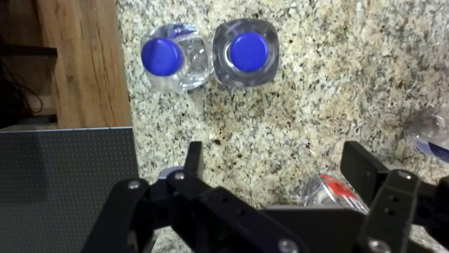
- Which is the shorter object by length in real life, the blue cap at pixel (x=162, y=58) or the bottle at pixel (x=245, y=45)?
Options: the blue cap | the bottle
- the blue cap
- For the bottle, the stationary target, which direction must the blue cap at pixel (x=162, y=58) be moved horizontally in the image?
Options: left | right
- right
